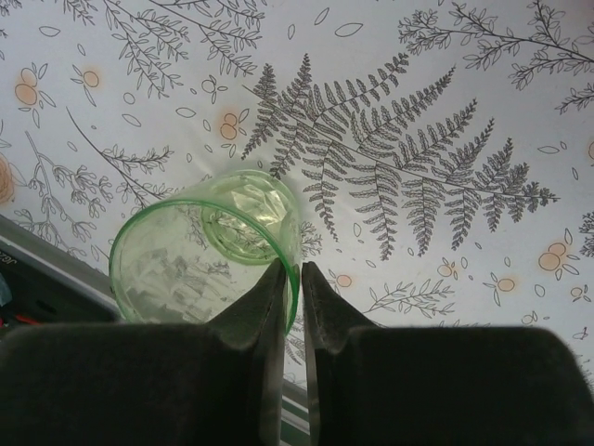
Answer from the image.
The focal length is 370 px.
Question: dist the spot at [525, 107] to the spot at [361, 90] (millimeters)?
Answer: Just about 76 mm.

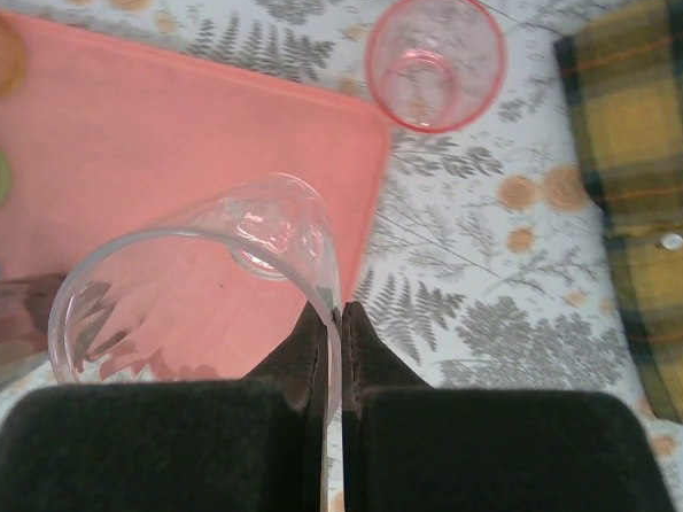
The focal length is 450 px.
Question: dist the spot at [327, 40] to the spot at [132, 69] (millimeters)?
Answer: Just about 159 mm.

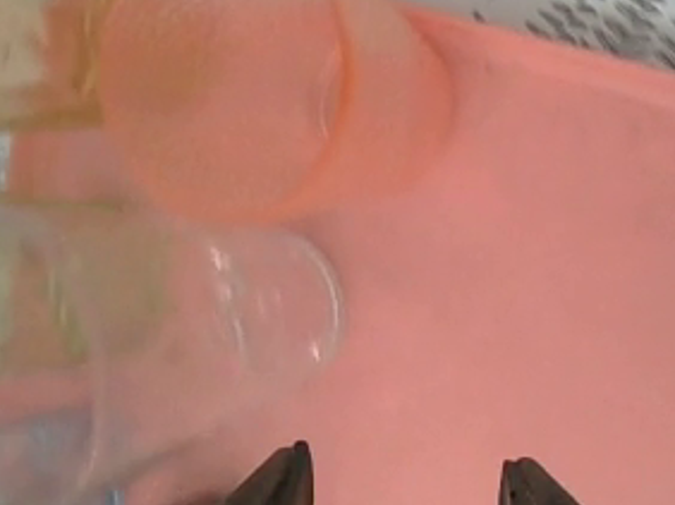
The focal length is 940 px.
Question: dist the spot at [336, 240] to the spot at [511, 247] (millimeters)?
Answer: Just about 67 mm.

